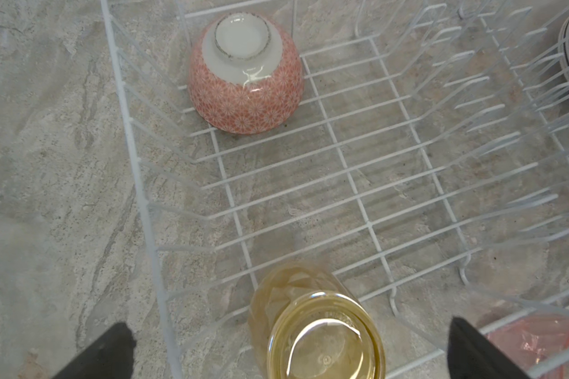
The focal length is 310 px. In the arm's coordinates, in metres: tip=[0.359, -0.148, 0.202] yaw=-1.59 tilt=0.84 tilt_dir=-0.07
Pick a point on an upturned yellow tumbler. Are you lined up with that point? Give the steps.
Upturned yellow tumbler: at (324, 360)
Spot straight below the gripper: (272, 319)
Gap right in the image ≈ 0.028 m
Gap up in the image ≈ -0.018 m
Image right, in the arm's axes = (cos(yaw), sin(yaw)) = (cos(-1.59), sin(-1.59)) = (-0.019, -1.000)
Image up, in the arm's axes = (-sin(yaw), cos(yaw)) = (1.000, -0.019)
Move = gap right × image right + gap up × image up = 0.028 × (-0.019, -1.000) + (-0.018) × (1.000, -0.019) = (-0.019, -0.028) m
Target = tip + move = (0.359, -0.148) + (-0.019, -0.028) = (0.340, -0.176) m
Distance to move = √((-0.019)² + (-0.028)²) = 0.034 m
Lined up (within 0.02 m)? 0.034 ≥ 0.02, so no
